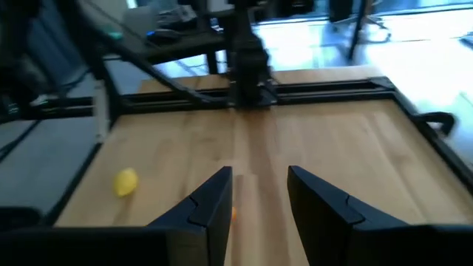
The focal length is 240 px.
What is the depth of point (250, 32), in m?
0.56
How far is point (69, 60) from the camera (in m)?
2.56
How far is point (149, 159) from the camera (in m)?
0.52
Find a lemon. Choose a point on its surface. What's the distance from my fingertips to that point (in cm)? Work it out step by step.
Where the fingertips would meet: at (264, 173), depth ≈ 10.9 cm
Lemon: at (126, 182), depth ≈ 43.6 cm
Forward = object depth - fingertip depth = 43.6 - 10.9 = 32.7 cm
Right of the fingertips ≈ -22.2 cm
Down from the fingertips ≈ 7.2 cm
Distance = √(forward² + right² + down²) = √(32.7² + (-22.2)² + 7.2²) = 40.2 cm
